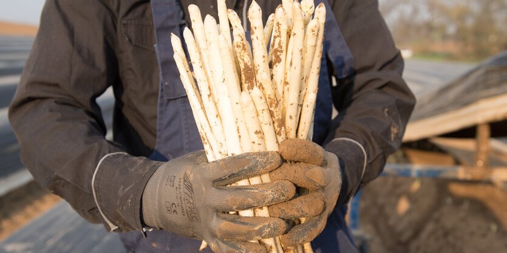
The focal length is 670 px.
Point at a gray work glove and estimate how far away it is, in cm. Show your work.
Location: (311, 179)
Edge pixels: (302, 243), (309, 141)
Apparent span = sqrt((309 - 302)^2 + (243 - 141)^2) = 102 px
True span ≈ 11.0 cm
Distance from the camera = focal length * true span / apparent span = 670 * 11.0 / 102 = 72.3 cm
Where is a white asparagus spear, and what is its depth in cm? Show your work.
Location: (204, 60)
Edge pixels: (193, 4), (206, 246)
Apparent span = sqrt((206 - 193)^2 + (246 - 4)^2) = 242 px
True span ≈ 25.9 cm
Distance from the camera = focal length * true span / apparent span = 670 * 25.9 / 242 = 71.7 cm
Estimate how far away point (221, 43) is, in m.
0.691
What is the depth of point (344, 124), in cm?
88.6
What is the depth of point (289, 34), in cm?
73.3
